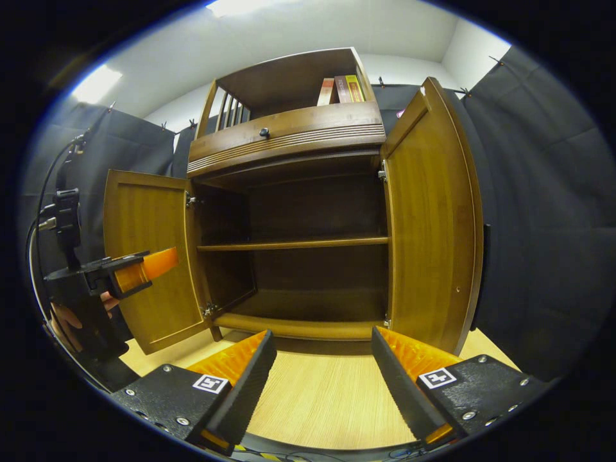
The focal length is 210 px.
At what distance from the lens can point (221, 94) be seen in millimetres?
1066

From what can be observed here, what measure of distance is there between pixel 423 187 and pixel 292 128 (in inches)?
15.34

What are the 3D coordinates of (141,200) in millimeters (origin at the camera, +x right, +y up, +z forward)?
(-448, 96, 410)

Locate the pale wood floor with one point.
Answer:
(319,398)

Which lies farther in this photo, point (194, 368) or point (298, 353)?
point (298, 353)

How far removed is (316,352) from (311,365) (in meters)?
0.073

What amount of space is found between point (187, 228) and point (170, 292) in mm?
230

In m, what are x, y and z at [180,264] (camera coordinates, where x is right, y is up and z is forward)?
(-0.393, -0.114, 0.536)

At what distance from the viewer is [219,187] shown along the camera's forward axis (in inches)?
28.74

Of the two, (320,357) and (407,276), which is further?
(320,357)

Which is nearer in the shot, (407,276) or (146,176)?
(407,276)

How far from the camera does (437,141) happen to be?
0.560 feet

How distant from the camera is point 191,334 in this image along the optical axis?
1.655ft

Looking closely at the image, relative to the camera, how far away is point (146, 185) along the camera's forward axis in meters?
0.420

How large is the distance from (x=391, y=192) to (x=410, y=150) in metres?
0.147

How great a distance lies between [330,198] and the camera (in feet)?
2.807

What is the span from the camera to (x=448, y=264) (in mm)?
181

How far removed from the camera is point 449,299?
0.568ft
